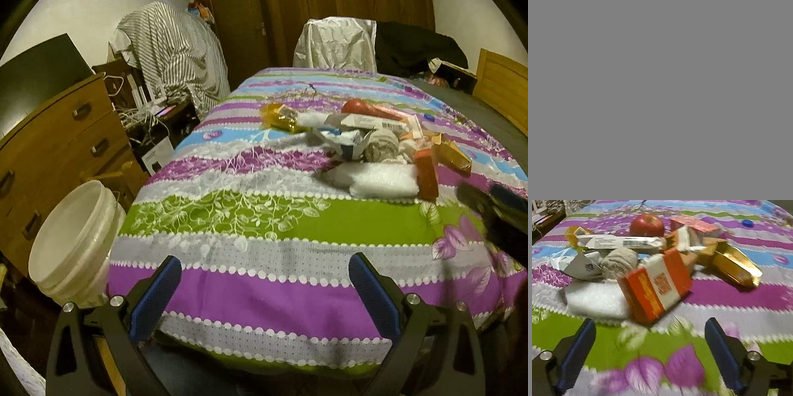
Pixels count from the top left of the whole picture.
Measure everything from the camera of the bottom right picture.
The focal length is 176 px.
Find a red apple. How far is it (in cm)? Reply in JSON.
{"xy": [647, 225], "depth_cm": 35.7}
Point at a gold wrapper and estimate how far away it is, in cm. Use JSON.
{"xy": [739, 265], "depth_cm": 22.7}
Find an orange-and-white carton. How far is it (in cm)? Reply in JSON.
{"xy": [659, 287], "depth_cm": 19.9}
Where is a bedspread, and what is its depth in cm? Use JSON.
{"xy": [778, 296], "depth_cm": 20.6}
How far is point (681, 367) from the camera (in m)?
0.144
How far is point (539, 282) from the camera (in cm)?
27.7
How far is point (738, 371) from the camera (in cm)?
6.3
